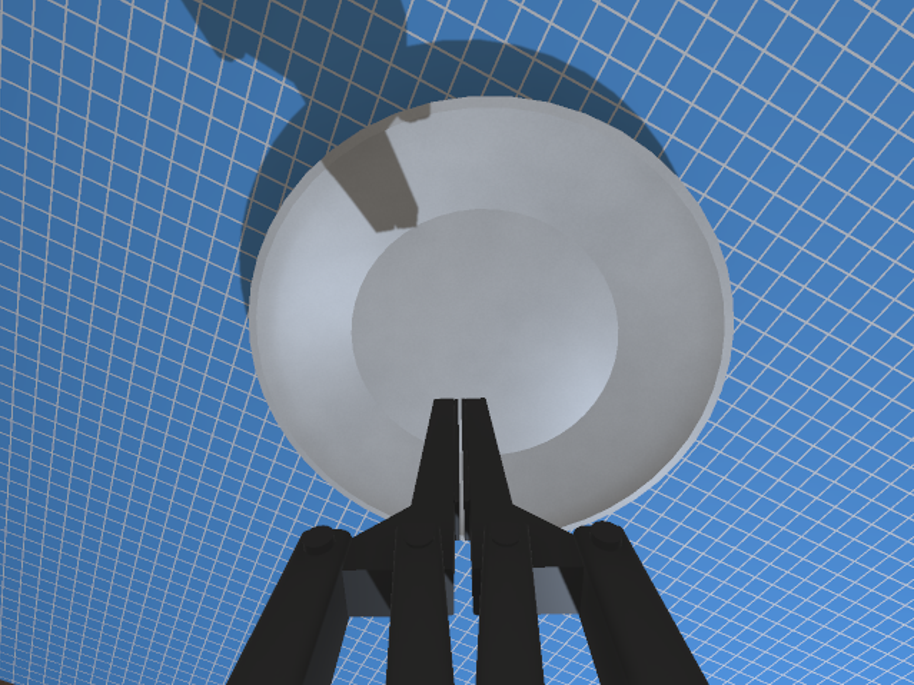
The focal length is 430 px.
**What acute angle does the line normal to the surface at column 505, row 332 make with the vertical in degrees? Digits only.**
0

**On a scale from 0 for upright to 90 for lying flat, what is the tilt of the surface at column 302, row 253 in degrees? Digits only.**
58

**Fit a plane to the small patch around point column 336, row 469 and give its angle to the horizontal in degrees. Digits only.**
40

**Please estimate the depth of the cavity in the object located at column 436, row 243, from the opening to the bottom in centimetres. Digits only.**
1.8

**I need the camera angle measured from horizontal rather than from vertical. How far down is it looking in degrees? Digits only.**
67

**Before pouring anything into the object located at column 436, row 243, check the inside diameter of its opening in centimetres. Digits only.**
16.7

